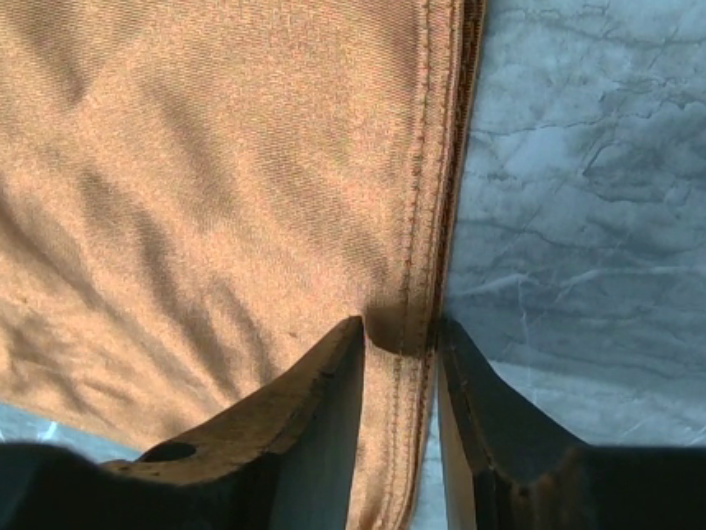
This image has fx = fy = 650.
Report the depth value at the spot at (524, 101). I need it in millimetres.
109
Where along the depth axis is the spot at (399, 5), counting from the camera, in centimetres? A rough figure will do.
10
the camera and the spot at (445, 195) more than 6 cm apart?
Yes
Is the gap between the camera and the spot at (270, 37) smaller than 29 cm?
Yes
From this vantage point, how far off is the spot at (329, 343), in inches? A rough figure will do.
5
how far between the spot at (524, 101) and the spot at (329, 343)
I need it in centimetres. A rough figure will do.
6
